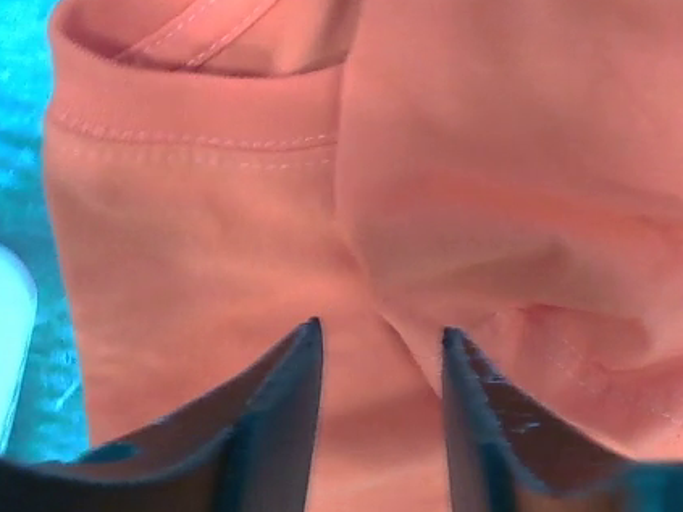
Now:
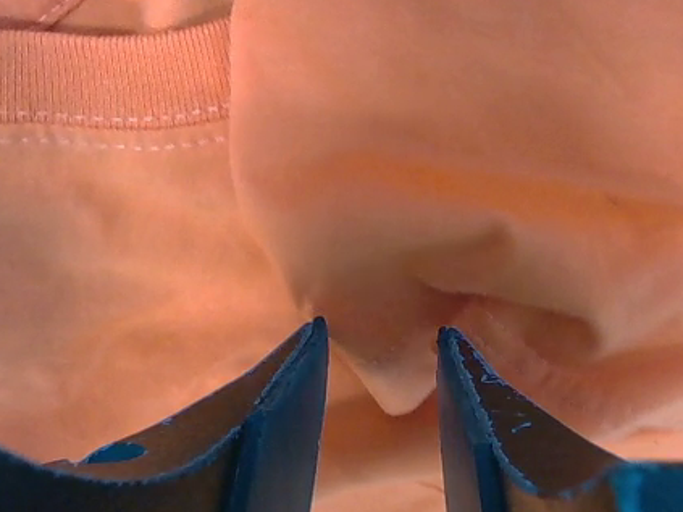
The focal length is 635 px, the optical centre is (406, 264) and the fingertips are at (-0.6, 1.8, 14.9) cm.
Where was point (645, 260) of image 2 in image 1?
[674, 274]
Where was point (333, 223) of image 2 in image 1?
[417, 234]
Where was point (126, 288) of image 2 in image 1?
[232, 284]
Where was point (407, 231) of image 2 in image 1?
[477, 242]
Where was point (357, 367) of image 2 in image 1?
[421, 362]
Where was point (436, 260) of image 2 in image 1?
[499, 268]
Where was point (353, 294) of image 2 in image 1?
[424, 296]
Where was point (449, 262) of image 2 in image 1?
[509, 269]
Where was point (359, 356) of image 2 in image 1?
[423, 352]
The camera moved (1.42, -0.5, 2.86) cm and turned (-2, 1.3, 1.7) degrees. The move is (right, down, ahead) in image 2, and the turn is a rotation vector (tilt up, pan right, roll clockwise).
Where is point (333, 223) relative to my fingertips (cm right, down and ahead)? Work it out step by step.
Match in image 1: (417, 234)
Lens distortion: small
Corrected for the turn = (417, 234) rotated by (2, -1.3, -1.7) degrees = (401, 212)
Disparity in x = 401 - 333 = 68 px
Pixels from centre = 401 - 406 = -5 px
Depth = (focal length · move right - pixels from centre · move ahead) / disparity = (635 · 1.42 - (-5) · 2.86) / 68 = (901.7 - (-14.3)) / 68 = 916 / 68 = 13.5 cm
Right of the camera = (x - centre x) · depth / focal length = (333 - 406) · 13.5 / 635 = -1.6 cm
Down from the camera = (y - centre y) · depth / focal length = (223 - 264) · 13.5 / 635 = -0.9 cm
Offset = (right, down, depth) - fingertips = (-1.6, -0.9, 13.5) - (-0.6, 1.8, 14.9) = (-1.0, -2.7, -1.4) cm
Between the fingers? no
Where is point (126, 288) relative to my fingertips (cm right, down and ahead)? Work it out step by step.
Match in image 1: (232, 284)
Lens distortion: small
Corrected for the turn = (232, 284) rotated by (2, -1.3, -1.7) degrees = (217, 267)
Disparity in x = 217 - 126 = 91 px
Pixels from centre = 217 - 406 = -189 px
Depth = (focal length · move right - pixels from centre · move ahead) / disparity = (635 · 1.42 - (-189) · 2.86) / 91 = (901.7 - (-540.54)) / 91 = 1442.24 / 91 = 15.8 cm
Right of the camera = (x - centre x) · depth / focal length = (126 - 406) · 15.8 / 635 = -7.0 cm
Down from the camera = (y - centre y) · depth / focal length = (288 - 264) · 15.8 / 635 = 0.6 cm
Offset = (right, down, depth) - fingertips = (-7.0, 0.6, 15.8) - (-0.6, 1.8, 14.9) = (-6.4, -1.2, 0.9) cm
Between the fingers? no
